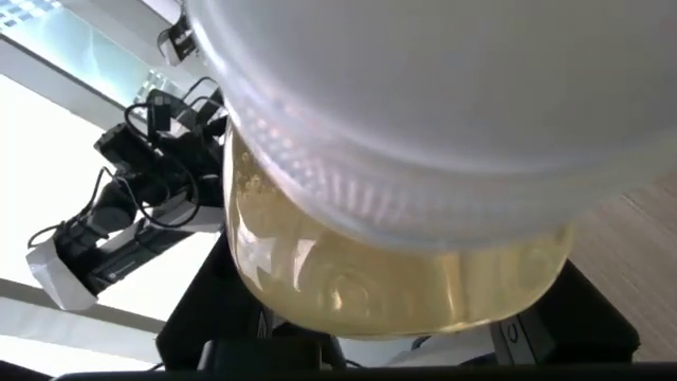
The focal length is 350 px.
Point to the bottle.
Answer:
[402,212]

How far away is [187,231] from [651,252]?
591mm

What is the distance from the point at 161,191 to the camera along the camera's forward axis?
1.766 feet

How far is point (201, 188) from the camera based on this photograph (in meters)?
0.547

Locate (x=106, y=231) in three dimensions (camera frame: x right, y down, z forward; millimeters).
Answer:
(-386, 71, 567)

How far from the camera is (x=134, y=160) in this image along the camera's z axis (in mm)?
516

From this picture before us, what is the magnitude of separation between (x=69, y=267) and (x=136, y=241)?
0.132 meters

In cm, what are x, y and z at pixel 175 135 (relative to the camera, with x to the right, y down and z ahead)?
(-25.5, -8.2, 53.3)

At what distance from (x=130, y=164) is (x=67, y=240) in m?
0.201

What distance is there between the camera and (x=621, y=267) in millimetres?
333

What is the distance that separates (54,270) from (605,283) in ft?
2.552

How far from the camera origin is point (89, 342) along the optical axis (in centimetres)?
154.9

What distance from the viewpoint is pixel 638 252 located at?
330 millimetres

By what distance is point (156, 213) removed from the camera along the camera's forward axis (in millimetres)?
551

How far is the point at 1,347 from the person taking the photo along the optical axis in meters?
1.352
